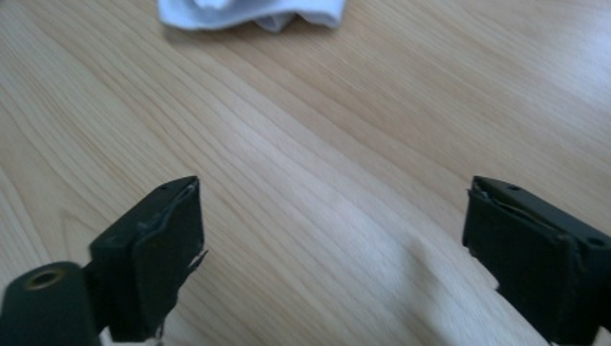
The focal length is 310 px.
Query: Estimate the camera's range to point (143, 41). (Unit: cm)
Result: 19.6
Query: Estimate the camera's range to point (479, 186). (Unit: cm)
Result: 8.9
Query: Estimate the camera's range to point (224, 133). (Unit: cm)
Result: 16.2
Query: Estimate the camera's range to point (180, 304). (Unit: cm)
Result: 12.7
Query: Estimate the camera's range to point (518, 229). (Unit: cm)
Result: 7.2
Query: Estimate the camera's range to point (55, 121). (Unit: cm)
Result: 17.4
